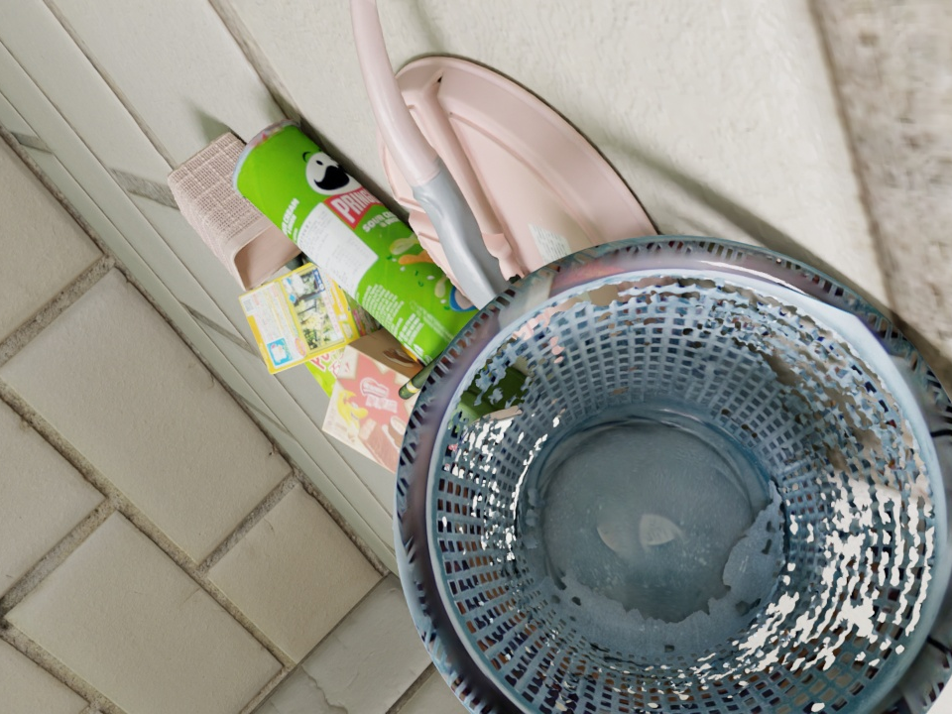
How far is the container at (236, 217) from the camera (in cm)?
86.7
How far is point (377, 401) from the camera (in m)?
0.797
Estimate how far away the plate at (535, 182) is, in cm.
53.5
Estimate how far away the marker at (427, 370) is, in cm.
76.6
